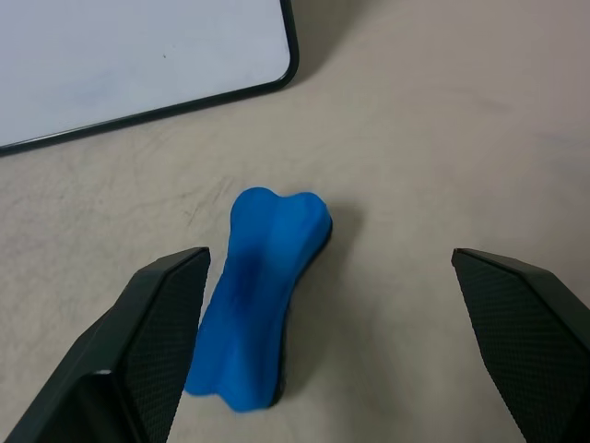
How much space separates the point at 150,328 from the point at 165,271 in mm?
14

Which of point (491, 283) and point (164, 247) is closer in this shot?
point (491, 283)

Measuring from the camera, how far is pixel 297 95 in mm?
176

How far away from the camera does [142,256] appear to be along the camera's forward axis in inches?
6.07

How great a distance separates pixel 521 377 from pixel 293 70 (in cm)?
15.1

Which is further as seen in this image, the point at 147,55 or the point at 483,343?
the point at 147,55

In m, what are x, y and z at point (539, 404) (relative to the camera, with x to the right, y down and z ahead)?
(0.047, 0.034, 0.067)

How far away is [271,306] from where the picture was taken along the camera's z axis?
115 mm

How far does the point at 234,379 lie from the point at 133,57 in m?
0.138

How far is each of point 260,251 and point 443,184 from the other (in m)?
0.080

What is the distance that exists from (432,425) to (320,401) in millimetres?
34

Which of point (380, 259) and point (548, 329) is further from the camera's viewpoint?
point (380, 259)

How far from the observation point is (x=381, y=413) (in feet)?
0.364

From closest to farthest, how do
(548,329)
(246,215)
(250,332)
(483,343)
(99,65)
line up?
(548,329), (483,343), (250,332), (246,215), (99,65)

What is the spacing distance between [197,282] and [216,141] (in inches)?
3.80

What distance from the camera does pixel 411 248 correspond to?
13.5 cm

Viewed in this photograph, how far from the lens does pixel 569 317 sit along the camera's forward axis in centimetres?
6.3

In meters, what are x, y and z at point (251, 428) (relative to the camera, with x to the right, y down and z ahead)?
(-0.012, 0.065, 0.114)

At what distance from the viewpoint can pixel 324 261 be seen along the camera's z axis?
0.452 feet

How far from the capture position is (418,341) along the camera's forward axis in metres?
0.118

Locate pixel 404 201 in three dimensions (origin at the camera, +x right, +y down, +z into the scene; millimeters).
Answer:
(46, -8, 146)

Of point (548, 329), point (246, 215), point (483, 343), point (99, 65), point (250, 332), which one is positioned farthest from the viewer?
point (99, 65)

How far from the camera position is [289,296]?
12.0cm
